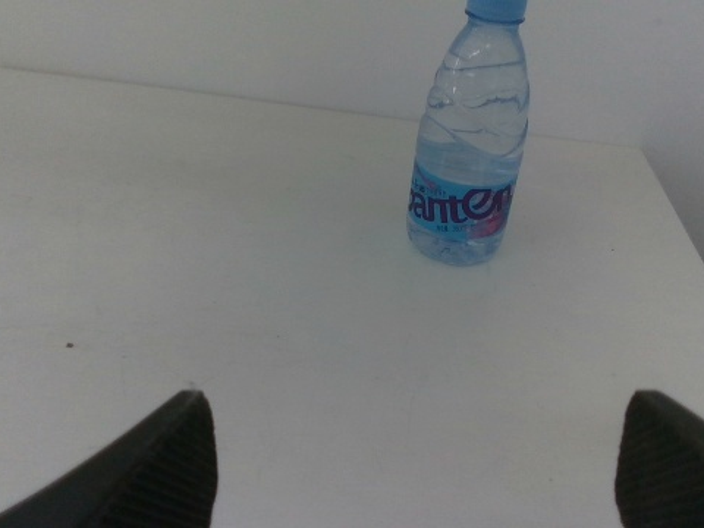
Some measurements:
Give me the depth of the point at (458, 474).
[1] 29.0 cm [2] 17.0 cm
1
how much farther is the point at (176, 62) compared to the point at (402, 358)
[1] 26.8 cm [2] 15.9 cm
1
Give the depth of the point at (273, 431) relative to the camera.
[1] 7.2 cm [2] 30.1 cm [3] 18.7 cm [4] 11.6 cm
2
